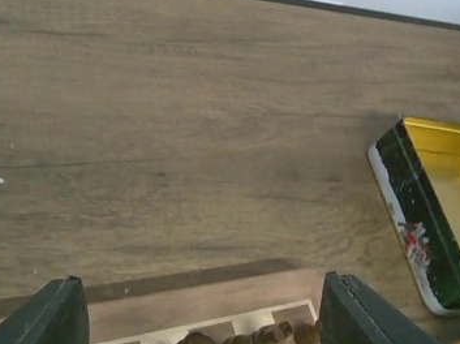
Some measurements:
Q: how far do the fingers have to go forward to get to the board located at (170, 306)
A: 0.165 metres ahead.
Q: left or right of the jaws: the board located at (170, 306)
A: That's left.
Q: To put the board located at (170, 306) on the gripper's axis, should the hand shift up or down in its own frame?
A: Shift down.
